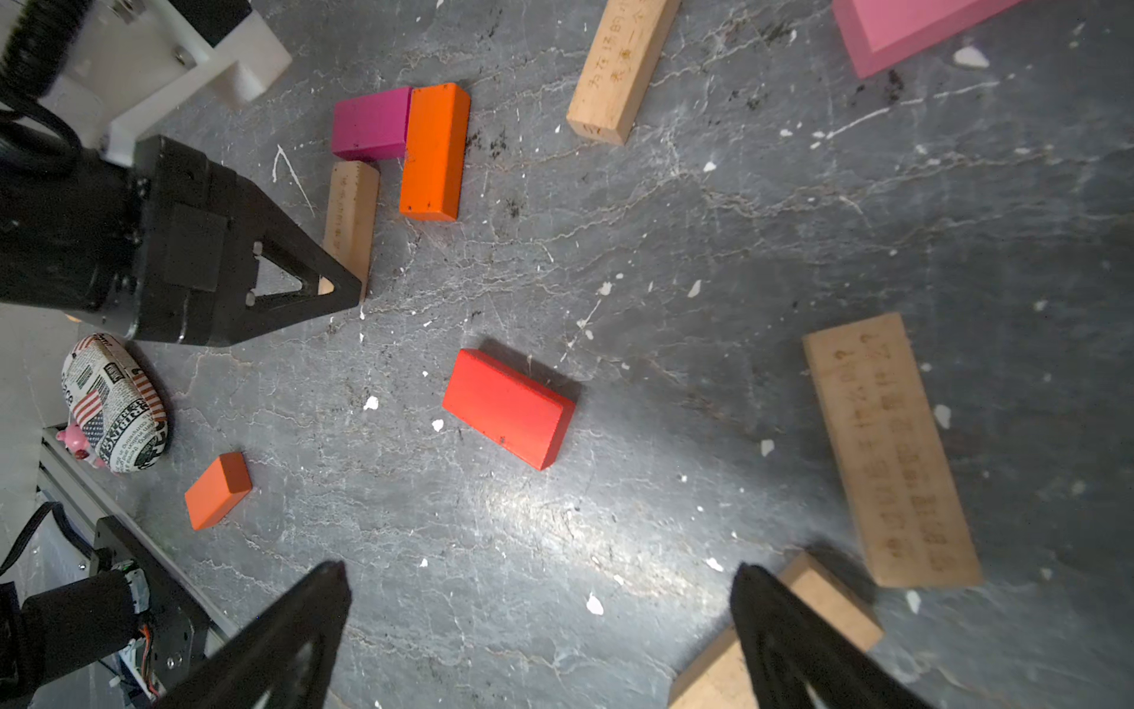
length estimate for the red block located at <514, 409> - 0.062 m
the orange block located at <439, 104> width, estimated - 0.031 m
the red block located at <514, 409> observed depth - 0.178 m
estimated width of the red block located at <514, 409> - 0.031 m
measured distance the orange block located at <439, 104> to the magenta block located at <372, 119> - 0.047 m
